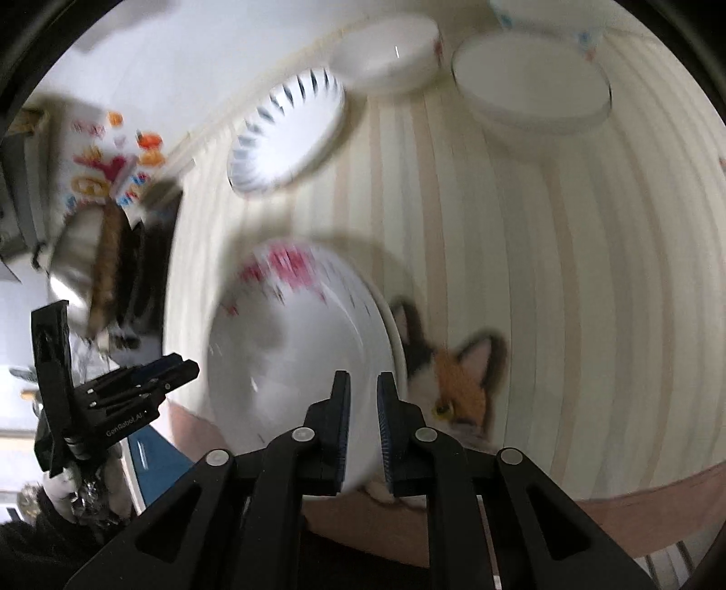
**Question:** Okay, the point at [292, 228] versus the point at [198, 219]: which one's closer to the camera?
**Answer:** The point at [292, 228]

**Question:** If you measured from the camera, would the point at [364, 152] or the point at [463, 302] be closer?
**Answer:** The point at [463, 302]

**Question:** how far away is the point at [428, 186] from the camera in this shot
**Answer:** About 0.212 m

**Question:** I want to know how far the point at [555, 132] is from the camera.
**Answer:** About 0.160 m

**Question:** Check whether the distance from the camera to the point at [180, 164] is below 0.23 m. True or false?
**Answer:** False

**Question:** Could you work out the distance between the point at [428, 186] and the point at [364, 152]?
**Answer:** About 0.080 m

